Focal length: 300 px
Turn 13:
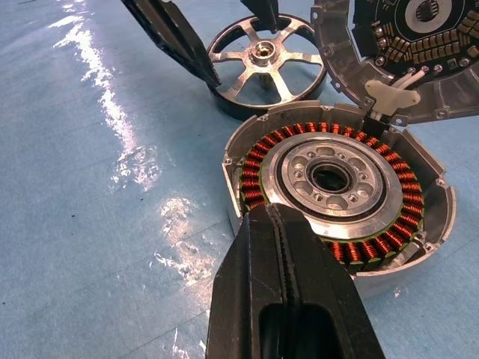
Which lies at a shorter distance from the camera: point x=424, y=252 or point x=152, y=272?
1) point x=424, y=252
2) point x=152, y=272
1) point x=424, y=252
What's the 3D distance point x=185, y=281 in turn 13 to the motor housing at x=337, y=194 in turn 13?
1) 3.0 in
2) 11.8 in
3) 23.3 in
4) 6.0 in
1) 3.0 in
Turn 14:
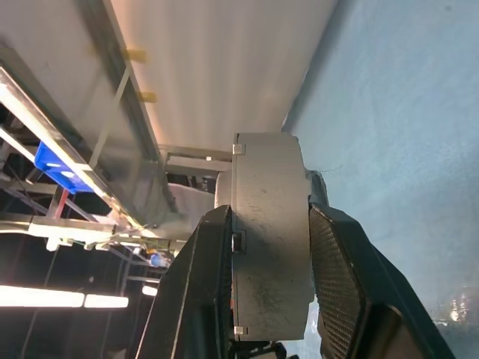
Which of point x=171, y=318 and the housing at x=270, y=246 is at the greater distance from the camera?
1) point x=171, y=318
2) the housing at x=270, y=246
2) the housing at x=270, y=246
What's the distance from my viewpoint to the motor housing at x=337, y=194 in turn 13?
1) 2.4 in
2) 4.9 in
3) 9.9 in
2) 4.9 in
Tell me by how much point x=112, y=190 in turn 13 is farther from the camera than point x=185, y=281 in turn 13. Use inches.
1.3 in
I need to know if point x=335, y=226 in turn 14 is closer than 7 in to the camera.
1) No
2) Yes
2) Yes
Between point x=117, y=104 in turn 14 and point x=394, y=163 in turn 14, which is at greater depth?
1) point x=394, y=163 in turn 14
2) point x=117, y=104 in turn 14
2) point x=117, y=104 in turn 14
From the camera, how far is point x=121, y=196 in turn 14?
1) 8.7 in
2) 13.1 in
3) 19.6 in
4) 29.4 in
4) 29.4 in
